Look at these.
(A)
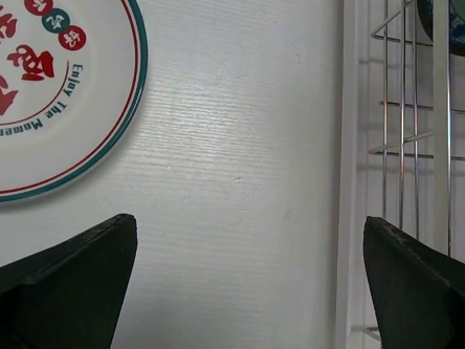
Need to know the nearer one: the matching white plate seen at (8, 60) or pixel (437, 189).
Pixel (437, 189)

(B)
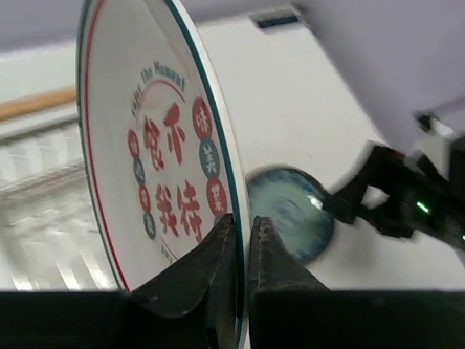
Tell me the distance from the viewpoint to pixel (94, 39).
214 mm

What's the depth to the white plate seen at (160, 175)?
209 mm

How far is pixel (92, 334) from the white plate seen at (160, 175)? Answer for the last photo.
179 mm

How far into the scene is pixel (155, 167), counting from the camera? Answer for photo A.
312 mm

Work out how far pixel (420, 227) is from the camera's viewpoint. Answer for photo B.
437 mm

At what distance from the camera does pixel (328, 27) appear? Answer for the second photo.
834 mm

